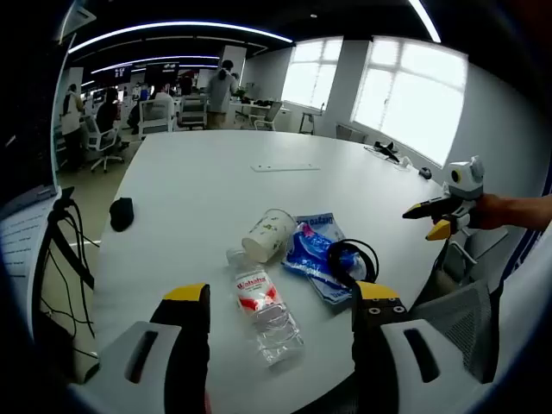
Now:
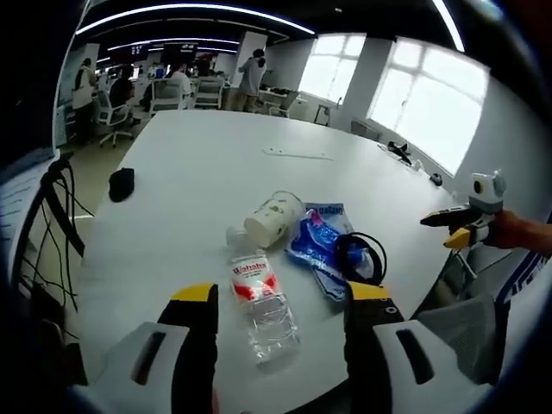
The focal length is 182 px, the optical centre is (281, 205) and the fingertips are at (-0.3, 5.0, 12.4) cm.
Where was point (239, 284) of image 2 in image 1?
[243, 297]
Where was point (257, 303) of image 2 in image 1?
[261, 312]
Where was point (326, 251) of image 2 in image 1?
[320, 260]
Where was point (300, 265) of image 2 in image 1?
[297, 275]
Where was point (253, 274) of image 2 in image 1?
[255, 287]
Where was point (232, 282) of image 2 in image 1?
[237, 297]
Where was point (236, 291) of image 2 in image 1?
[242, 303]
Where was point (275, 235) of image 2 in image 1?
[271, 250]
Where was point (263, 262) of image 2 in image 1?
[263, 276]
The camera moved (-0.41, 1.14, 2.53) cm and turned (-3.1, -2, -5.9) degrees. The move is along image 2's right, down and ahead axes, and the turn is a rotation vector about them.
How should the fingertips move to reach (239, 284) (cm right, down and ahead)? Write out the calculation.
Same point in image 1: (243, 297)
Lens distortion: too large to triangulate
Depth by eye ≈ 17.4 cm
Right of the camera ≈ -4.4 cm
Down from the camera ≈ 8.2 cm
From the fingertips = (right, down, depth) - fingertips = (-4.4, 8.2, 17.4) - (-0.3, 5.0, 12.4) = (-4.1, 3.2, 5.0) cm
Between the fingers? no
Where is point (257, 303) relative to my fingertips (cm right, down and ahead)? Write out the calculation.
Same point in image 1: (261, 312)
Lens distortion: too large to triangulate
Depth by eye ≈ 16.1 cm
Right of the camera ≈ -2.4 cm
Down from the camera ≈ 9.7 cm
From the fingertips = (right, down, depth) - fingertips = (-2.4, 9.7, 16.1) - (-0.3, 5.0, 12.4) = (-2.1, 4.7, 3.7) cm
Between the fingers? no
